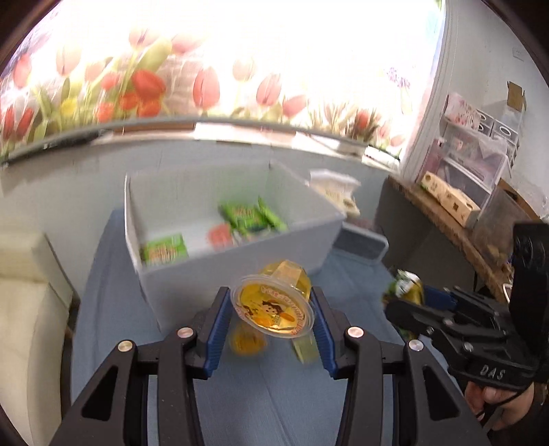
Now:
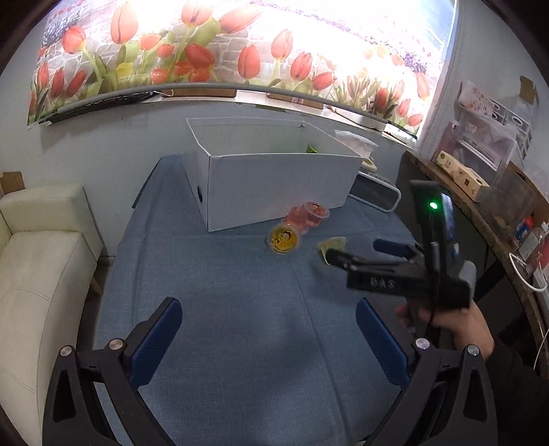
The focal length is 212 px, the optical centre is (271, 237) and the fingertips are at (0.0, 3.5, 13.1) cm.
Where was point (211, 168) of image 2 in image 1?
[142, 282]
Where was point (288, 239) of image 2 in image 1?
[253, 343]
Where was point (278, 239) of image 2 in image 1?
[242, 344]
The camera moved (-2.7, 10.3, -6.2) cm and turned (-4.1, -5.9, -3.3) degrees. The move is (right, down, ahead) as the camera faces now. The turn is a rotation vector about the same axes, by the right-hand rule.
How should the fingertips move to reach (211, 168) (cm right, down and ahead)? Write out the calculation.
Same point in image 1: (142, 282)
Lens distortion: too large to triangulate
Depth by eye ≈ 23.3 cm
Right of the camera ≈ -7.0 cm
Down from the camera ≈ -8.2 cm
Offset = (right, down, depth) - fingertips = (-7.0, -8.2, 23.3) - (0.0, 3.5, 13.1) = (-7.0, -11.7, 10.2) cm
If I closed now, would that point be between the fingertips? no
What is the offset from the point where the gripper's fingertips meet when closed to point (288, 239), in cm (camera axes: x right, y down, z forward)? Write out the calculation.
Same point in image 1: (253, 343)
Lens distortion: too large to triangulate
Depth by eye ≈ 29.4 cm
Right of the camera = (x - centre x) * depth / focal length = (288 - 271) * 29.4 / 212 = 2.4 cm
Down from the camera = (y - centre y) * depth / focal length = (239 - 237) * 29.4 / 212 = 0.3 cm
Offset = (right, down, depth) - fingertips = (2.4, 0.3, 29.4) - (0.0, 3.5, 13.1) = (2.4, -3.2, 16.3) cm
If I closed now, would that point be between the fingertips? no
